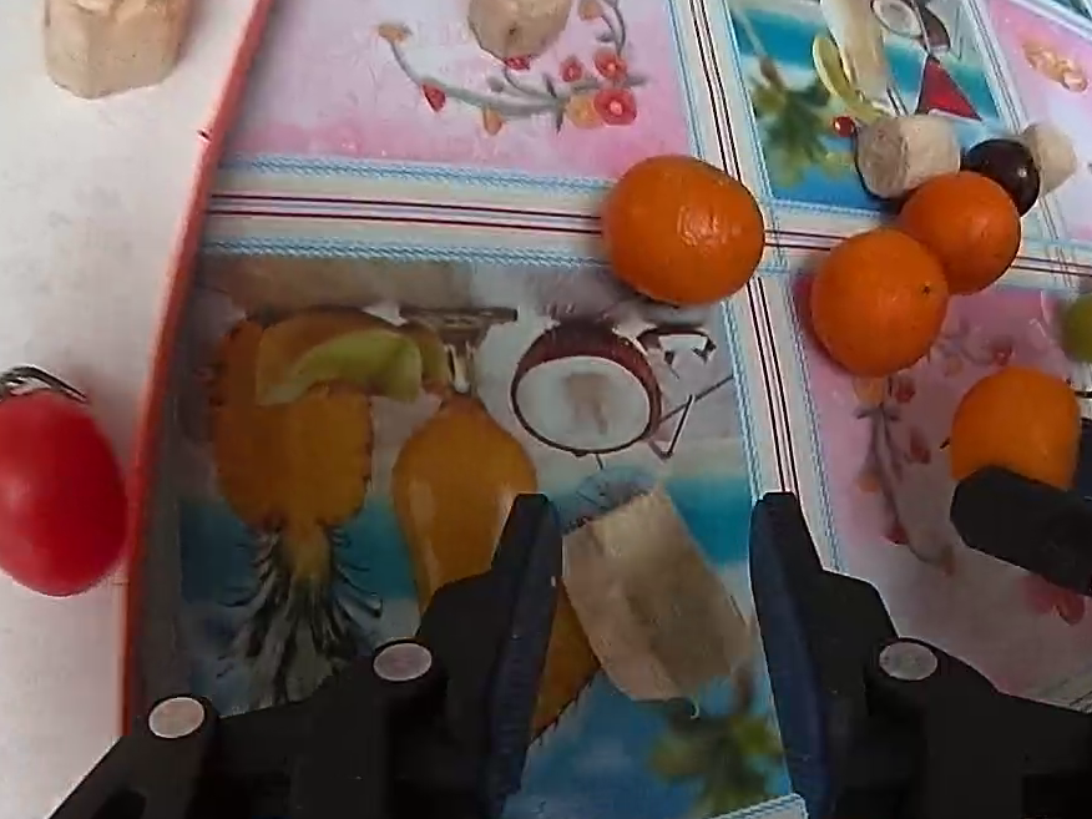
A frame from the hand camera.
**From the camera's view, to catch the beige banana chunk before it topples sideways into the cherry tomato seen at (38, 491), put the support on its left or right side?
Options: left | right**
left

**If you reflected this image in a mirror held along its bottom edge, would the reflection show the cherry tomato seen at (38, 491) to the left or right of the beige banana chunk?
Options: right | left**
left

**Switching sharp focus from the beige banana chunk to the cherry tomato seen at (38, 491), should the focus distance move farther or nearer?
Options: nearer | farther**
nearer

